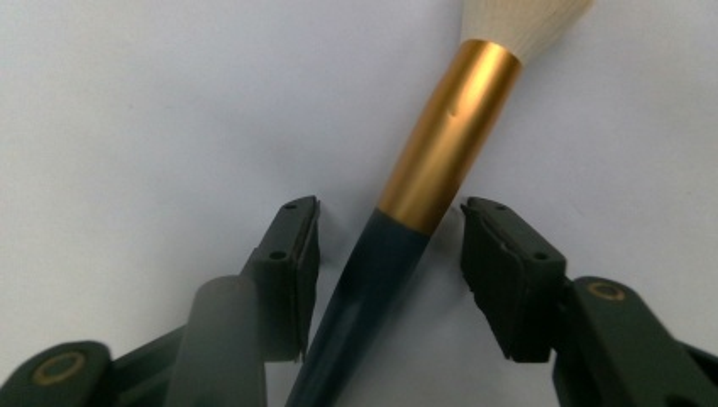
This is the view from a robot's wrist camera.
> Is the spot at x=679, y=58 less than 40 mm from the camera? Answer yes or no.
No.
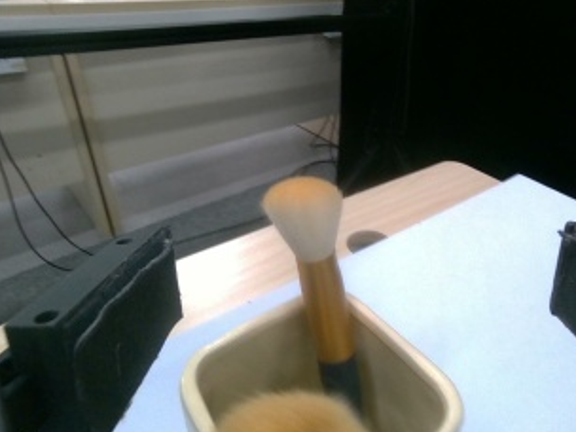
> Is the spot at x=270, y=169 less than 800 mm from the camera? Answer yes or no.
No.
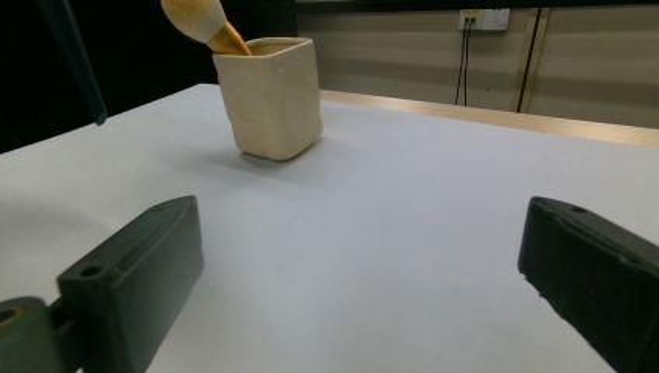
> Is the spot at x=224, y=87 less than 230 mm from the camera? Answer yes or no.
No.
